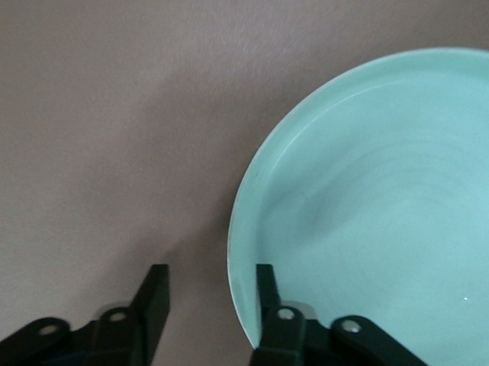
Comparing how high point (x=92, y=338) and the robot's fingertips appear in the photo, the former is lower.
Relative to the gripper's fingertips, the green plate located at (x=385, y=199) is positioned 0.08 m to the right, 0.04 m up and 0.02 m forward.
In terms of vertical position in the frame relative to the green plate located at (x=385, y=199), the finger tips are further down.
